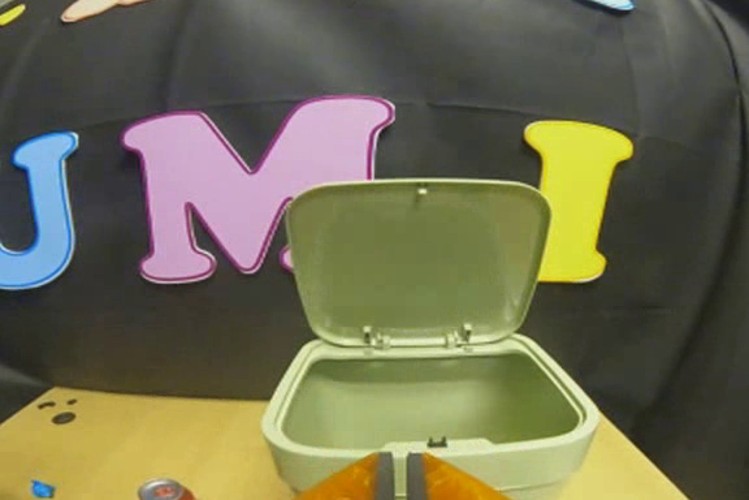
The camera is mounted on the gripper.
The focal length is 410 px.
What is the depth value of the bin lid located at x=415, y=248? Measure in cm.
35.0 centimeters.
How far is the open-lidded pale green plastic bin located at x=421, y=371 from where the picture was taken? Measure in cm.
39.8 centimeters.
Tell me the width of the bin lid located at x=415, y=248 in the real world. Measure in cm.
22.2 centimeters.
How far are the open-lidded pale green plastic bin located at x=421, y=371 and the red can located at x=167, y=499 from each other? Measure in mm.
317 millimeters.
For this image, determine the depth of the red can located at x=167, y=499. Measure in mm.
343 millimeters.
